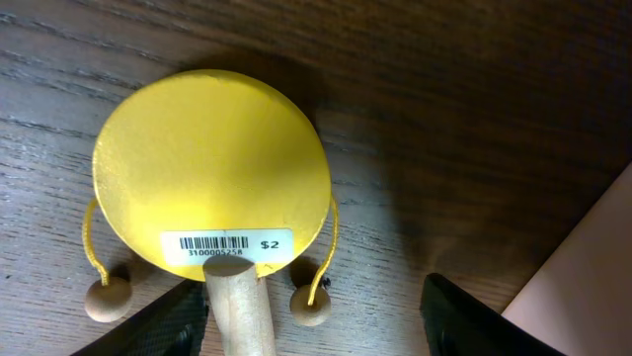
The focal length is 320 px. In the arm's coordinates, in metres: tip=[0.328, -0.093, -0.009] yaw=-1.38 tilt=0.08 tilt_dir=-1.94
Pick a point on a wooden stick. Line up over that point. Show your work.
Wooden stick: pixel (238, 291)
Going straight down, the gripper lands at: (313, 292)
Error right in the picture ≈ -0.018 m
Error up in the picture ≈ 0.016 m
Picture right, in the arm's axes = (cos(yaw), sin(yaw)) = (cos(-1.38), sin(-1.38)) = (0.190, -0.982)
Picture up, in the arm's axes = (-sin(yaw), cos(yaw)) = (0.982, 0.190)
Move = error right × picture right + error up × picture up = -0.018 × (0.190, -0.982) + 0.016 × (0.982, 0.190) = (0.012, 0.021) m
Goal = tip + move = (0.328, -0.093) + (0.012, 0.021) = (0.340, -0.072) m
Length of the move = √(0.012² + 0.021²) = 0.024 m
Lined up before the move (within 0.02 m)? 0.024 ≥ 0.02, so no
